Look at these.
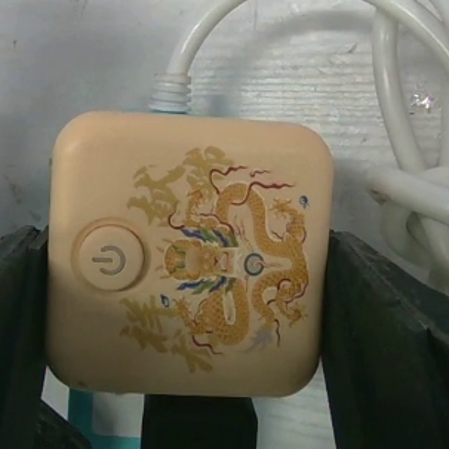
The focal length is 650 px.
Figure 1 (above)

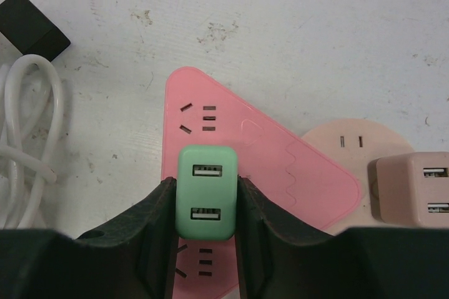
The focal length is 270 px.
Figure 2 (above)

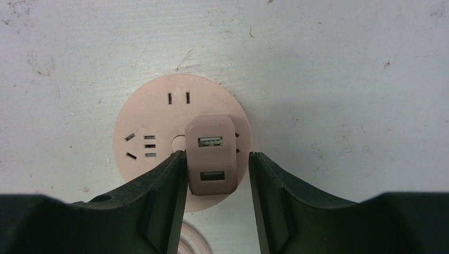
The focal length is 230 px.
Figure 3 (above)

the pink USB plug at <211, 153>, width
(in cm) 2.8
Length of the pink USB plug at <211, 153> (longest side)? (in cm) 4.7
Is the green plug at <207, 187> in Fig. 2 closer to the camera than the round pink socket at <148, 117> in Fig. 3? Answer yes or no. Yes
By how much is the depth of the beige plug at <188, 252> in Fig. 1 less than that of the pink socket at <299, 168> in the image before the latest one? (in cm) 2.9
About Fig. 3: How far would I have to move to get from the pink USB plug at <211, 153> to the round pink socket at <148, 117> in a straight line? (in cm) 5.9
